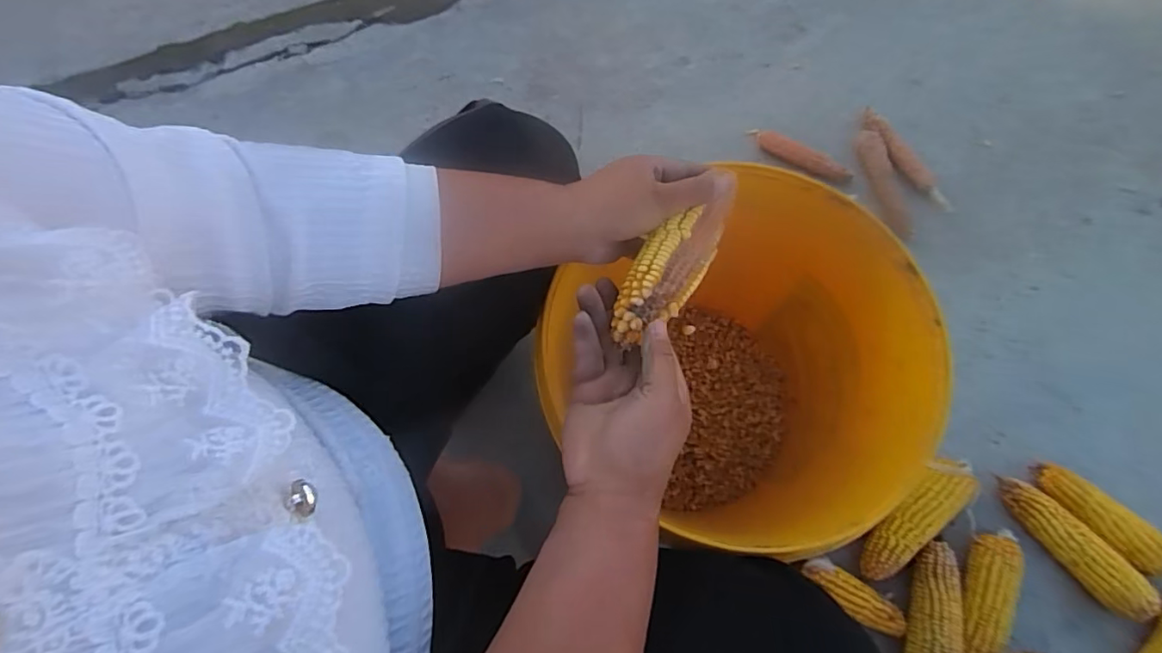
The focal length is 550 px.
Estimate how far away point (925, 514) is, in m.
0.630
